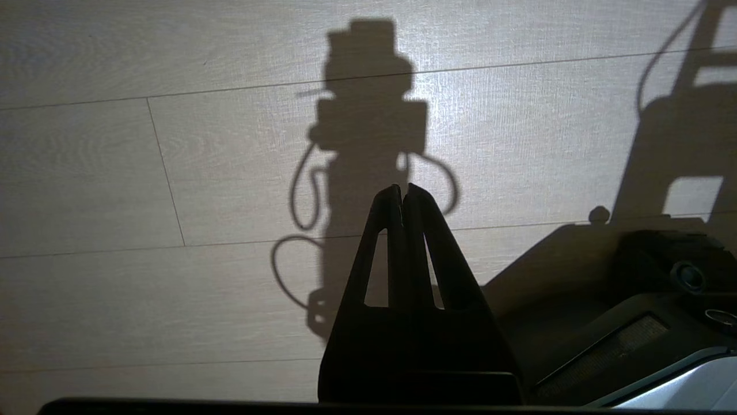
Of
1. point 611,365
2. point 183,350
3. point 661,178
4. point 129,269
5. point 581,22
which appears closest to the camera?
point 611,365

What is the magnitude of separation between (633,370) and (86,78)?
63.0cm

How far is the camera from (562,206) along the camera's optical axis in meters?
0.48

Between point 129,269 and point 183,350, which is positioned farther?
point 183,350

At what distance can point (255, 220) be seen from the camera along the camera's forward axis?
0.50 m

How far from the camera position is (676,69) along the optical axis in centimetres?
42.3

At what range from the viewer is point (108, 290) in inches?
21.49

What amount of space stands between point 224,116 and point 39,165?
0.26 metres

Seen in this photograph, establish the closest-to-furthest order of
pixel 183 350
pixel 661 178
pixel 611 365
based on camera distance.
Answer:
pixel 611 365 → pixel 661 178 → pixel 183 350

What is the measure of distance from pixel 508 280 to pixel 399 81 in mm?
300

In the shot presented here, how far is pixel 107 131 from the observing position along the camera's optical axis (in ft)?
1.54

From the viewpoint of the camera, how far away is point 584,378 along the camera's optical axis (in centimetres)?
30.7

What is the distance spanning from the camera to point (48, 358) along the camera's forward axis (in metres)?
0.59

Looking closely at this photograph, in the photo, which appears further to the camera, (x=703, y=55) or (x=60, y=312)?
(x=60, y=312)

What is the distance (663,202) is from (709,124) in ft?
0.33

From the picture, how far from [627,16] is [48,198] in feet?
2.46

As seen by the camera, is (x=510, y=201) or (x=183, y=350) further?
(x=183, y=350)

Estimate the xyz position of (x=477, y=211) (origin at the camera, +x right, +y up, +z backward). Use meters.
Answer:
(0.140, -0.001, -0.485)

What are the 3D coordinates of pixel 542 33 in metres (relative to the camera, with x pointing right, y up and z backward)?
(0.194, 0.197, -0.416)

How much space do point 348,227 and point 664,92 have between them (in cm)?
40.8

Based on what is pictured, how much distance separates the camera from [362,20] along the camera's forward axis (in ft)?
1.37

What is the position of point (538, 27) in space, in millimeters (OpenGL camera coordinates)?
(189, 203, -415)

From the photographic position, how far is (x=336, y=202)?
0.49 metres
